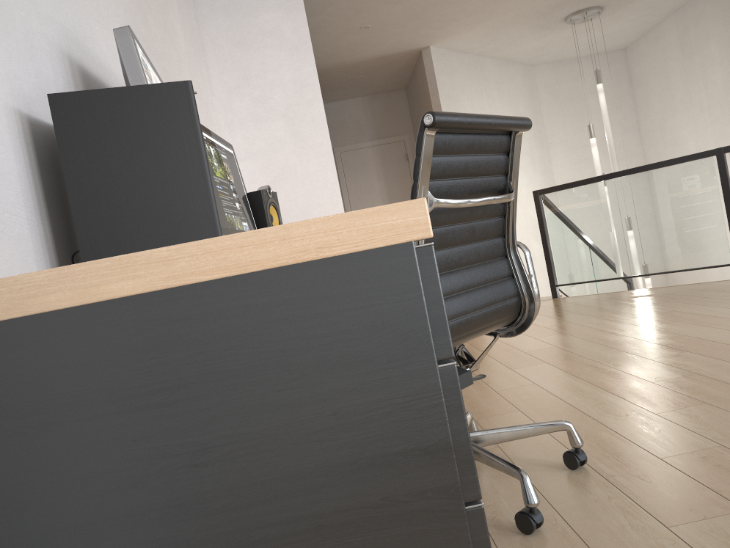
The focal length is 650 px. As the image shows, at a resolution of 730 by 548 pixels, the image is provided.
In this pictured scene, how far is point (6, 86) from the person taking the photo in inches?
43.9

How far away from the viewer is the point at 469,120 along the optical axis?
5.01ft

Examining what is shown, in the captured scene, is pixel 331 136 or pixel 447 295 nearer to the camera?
pixel 447 295

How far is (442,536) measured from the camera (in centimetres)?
67

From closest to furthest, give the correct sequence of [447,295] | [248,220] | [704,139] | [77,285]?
[77,285] < [447,295] < [248,220] < [704,139]

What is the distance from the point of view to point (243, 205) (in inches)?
104

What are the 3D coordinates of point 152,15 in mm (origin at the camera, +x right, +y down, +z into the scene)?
(-795, -968, 2437)

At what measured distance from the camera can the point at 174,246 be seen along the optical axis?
0.65 meters

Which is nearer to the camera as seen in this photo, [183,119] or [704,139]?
[183,119]

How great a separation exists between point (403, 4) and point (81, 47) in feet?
14.2

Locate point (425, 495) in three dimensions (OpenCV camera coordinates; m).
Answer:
(0.06, 0.23, 0.67)

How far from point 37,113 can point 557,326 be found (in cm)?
371

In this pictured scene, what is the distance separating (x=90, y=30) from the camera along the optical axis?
164cm

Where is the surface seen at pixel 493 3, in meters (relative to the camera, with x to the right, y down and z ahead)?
(1.14, -2.41, 5.77)

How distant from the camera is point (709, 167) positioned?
496 centimetres

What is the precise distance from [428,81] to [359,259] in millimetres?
6421

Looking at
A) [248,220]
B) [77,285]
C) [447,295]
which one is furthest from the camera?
[248,220]

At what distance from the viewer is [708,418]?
80.0 inches

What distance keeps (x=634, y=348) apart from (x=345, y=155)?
219 inches

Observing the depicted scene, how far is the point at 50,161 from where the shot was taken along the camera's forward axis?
48.6 inches

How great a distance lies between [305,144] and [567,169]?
5594 mm

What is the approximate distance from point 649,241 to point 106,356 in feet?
17.6

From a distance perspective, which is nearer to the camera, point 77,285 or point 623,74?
point 77,285
